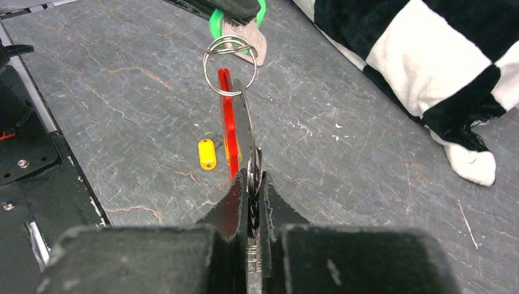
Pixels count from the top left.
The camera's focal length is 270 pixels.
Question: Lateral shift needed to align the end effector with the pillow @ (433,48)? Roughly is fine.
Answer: 26 cm right.

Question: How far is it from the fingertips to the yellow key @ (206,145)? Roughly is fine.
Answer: 24 cm.

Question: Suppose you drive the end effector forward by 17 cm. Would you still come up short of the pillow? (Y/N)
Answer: Y.

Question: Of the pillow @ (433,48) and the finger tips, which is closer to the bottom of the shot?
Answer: The finger tips.

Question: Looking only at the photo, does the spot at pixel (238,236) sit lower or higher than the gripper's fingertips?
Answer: Lower.

